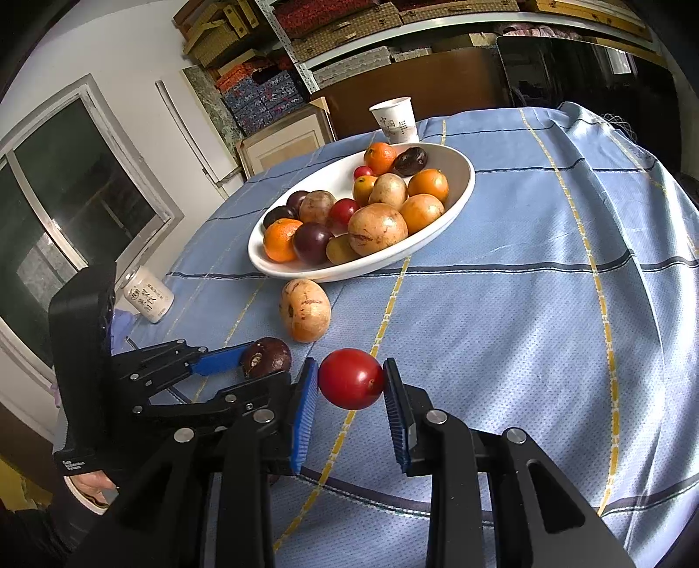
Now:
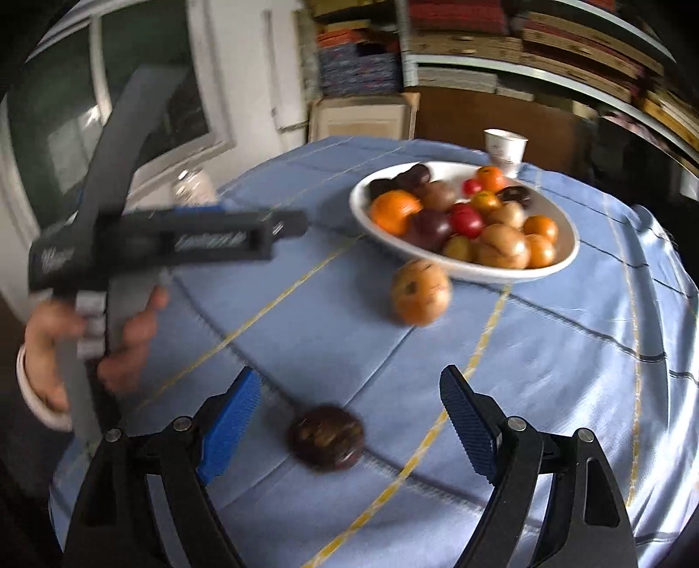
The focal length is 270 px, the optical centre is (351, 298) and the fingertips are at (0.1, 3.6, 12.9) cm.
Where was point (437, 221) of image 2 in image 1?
[314, 233]
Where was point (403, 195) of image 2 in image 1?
[282, 222]
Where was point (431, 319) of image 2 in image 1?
[320, 330]
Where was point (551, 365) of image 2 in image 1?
[468, 327]
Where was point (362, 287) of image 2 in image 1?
[277, 320]
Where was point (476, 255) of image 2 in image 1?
[353, 249]
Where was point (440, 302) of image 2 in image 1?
[314, 314]
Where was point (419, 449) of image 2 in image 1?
[331, 456]
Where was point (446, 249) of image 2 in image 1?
[327, 255]
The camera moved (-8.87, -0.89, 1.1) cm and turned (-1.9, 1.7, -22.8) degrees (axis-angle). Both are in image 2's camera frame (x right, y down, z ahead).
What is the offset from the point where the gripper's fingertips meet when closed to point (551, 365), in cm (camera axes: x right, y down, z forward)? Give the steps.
Match in image 1: (468, 327)
Lens distortion: too large to triangulate
Depth: about 15.2 cm
Right of the camera: about 14.6 cm
Down from the camera: about 4.9 cm
Offset = (right, down, depth) - fingertips = (14.6, 4.9, 15.2) - (0.1, 3.6, 12.9) = (14.5, 1.3, 2.3) cm
Would the fingertips close on that exact spot? no
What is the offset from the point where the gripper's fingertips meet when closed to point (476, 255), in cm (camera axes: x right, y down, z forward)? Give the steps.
Match in image 1: (353, 249)
Lens distortion: too large to triangulate
Depth: about 19.7 cm
Right of the camera: about 10.0 cm
Down from the camera: about -3.4 cm
Offset = (right, down, depth) - fingertips = (10.0, -3.4, 19.7) - (0.1, 3.6, 12.9) = (9.9, -7.0, 6.8) cm
Would the fingertips close on that exact spot? no
